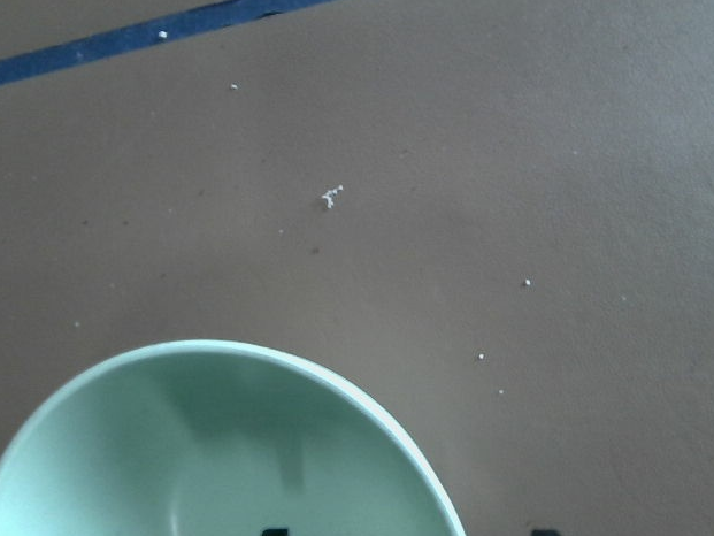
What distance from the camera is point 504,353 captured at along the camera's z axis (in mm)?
179

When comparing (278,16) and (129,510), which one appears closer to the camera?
(129,510)

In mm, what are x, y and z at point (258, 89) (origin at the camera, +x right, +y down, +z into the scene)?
(-36, -65, 194)

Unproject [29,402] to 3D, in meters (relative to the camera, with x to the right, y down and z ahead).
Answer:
(-0.127, 0.052, 0.207)

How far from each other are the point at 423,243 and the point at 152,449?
110 mm

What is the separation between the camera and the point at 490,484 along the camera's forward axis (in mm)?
179

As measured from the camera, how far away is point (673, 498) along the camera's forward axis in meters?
0.170

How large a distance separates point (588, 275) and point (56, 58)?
0.701ft

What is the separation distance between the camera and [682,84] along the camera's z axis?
171 millimetres

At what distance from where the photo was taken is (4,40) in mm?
211

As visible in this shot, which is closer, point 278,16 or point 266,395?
point 266,395

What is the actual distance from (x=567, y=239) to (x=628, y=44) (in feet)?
0.222

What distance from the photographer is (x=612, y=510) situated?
0.173m

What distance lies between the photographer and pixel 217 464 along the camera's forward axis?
180mm

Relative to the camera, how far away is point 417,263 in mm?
184

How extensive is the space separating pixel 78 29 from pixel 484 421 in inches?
8.31

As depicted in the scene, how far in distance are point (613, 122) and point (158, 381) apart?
0.534ft

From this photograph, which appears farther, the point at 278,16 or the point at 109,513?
the point at 278,16

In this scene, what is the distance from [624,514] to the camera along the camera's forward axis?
6.79 inches

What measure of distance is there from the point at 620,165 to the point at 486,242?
5.0 cm

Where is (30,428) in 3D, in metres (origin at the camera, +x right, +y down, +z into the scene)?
(-0.085, 0.042, 0.139)
